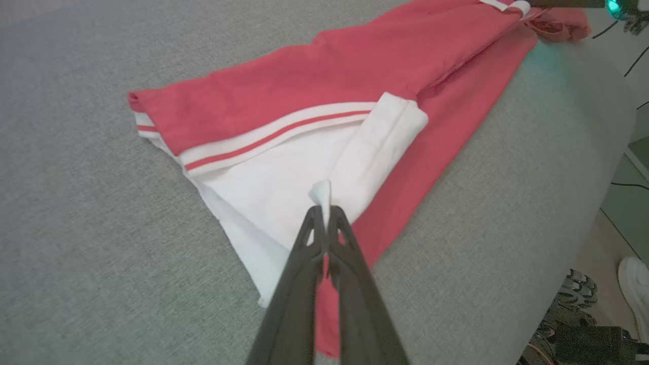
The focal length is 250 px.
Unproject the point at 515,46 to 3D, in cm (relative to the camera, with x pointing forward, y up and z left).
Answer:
(29.9, 18.4, -24.0)

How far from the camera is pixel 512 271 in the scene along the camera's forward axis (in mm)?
207

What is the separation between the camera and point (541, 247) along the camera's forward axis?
0.736 ft

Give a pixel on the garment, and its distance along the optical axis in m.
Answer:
[314,81], 0.200 m

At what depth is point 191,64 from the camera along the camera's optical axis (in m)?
0.19

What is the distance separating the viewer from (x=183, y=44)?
0.20m

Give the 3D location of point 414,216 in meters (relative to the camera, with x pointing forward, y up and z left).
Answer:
(0.195, -0.019, -0.071)

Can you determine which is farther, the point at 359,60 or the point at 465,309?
the point at 359,60

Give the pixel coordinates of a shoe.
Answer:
[634,284]

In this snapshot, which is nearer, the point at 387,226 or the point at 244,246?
the point at 244,246

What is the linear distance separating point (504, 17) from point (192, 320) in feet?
1.39

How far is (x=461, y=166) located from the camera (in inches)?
8.77

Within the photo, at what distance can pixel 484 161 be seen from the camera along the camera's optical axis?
9.14 inches

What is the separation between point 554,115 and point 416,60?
0.21 m

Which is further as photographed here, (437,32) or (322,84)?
(437,32)

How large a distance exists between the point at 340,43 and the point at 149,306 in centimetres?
24.0

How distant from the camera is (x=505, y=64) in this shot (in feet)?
0.92

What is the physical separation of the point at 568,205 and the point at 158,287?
377mm

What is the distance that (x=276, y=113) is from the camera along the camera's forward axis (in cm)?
18.0
